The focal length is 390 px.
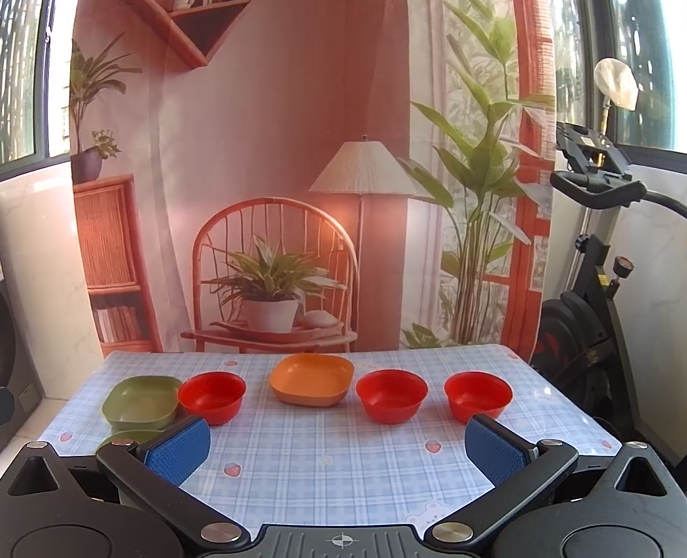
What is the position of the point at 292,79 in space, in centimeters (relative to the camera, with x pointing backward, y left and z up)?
(-79.7, 11.0, 45.1)

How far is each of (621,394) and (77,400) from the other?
1.207 meters

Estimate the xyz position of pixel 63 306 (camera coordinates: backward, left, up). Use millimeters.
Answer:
(-1262, 1100, -74)

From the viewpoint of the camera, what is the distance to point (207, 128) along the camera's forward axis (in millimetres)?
824

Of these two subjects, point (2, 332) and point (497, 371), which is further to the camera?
point (2, 332)

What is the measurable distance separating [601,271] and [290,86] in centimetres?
89.3

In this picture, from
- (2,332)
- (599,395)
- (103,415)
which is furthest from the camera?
(2,332)

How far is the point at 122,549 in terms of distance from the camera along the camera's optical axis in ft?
0.139

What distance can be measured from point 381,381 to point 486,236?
490mm

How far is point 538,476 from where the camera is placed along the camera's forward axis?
2.70 inches

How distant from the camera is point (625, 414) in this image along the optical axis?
71.6 centimetres

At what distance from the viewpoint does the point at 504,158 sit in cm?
87.3

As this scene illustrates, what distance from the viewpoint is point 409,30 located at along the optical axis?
2.524ft

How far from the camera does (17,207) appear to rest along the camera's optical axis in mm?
1124

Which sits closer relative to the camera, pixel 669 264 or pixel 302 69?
pixel 302 69

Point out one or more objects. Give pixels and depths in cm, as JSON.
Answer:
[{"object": "exercise bike", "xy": [618, 283], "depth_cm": 80.9}]

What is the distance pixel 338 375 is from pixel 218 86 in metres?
0.687

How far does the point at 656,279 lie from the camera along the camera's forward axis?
92.0 centimetres
